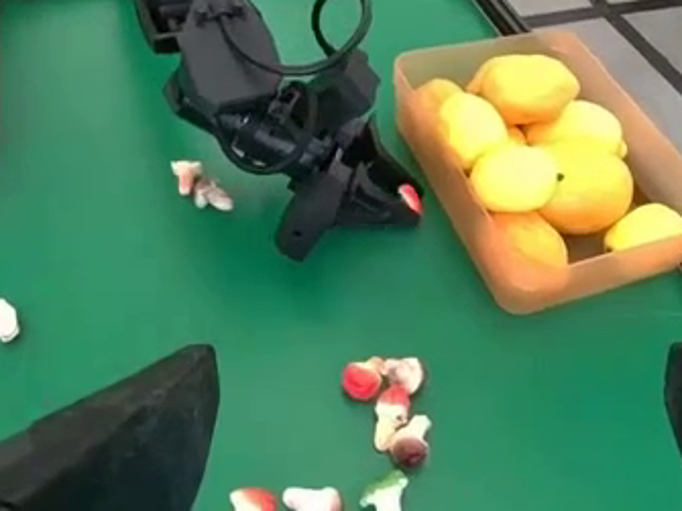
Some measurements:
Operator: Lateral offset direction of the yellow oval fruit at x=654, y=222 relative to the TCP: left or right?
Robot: Right.
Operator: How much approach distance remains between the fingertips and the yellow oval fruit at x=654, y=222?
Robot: 39.1 centimeters.
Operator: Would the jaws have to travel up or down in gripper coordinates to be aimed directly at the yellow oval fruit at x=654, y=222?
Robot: Down.
